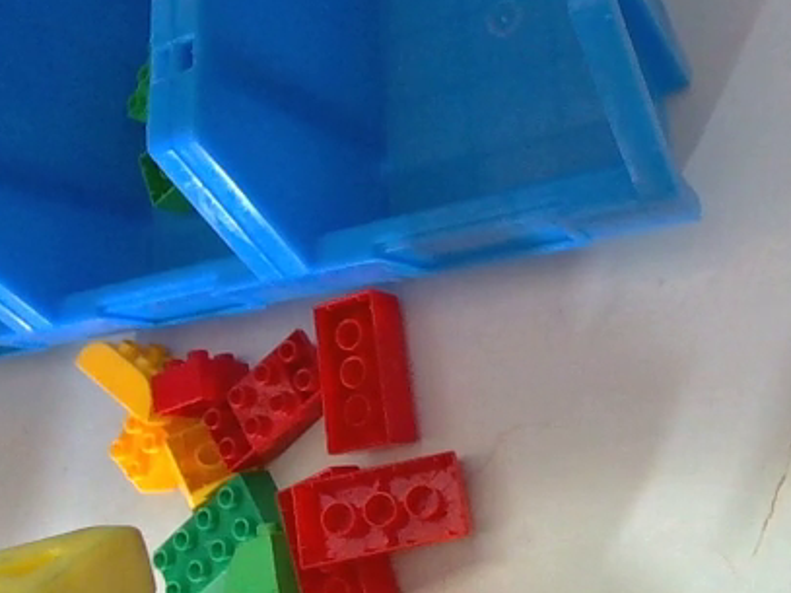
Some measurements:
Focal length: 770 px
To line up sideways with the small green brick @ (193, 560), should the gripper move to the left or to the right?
Left.
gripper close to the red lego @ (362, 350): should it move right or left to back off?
Right.
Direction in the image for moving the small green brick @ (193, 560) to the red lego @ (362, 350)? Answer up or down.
Up.
